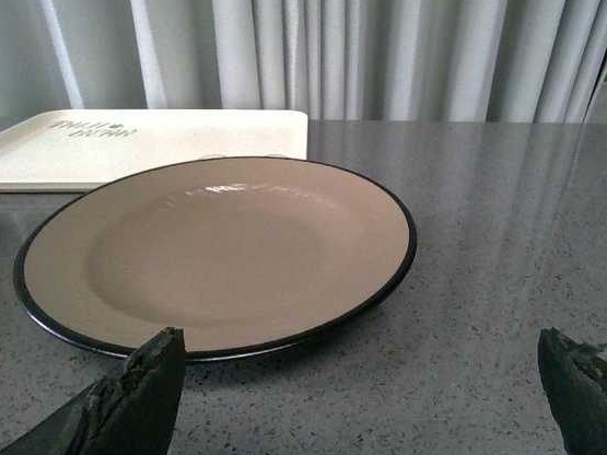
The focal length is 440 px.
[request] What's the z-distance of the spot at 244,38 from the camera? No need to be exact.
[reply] 61cm
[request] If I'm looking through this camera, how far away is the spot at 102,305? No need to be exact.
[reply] 21cm
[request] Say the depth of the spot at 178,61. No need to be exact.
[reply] 64cm
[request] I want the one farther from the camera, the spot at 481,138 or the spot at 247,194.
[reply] the spot at 481,138
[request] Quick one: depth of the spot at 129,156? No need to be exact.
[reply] 52cm
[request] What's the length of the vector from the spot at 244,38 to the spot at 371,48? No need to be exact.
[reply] 18cm
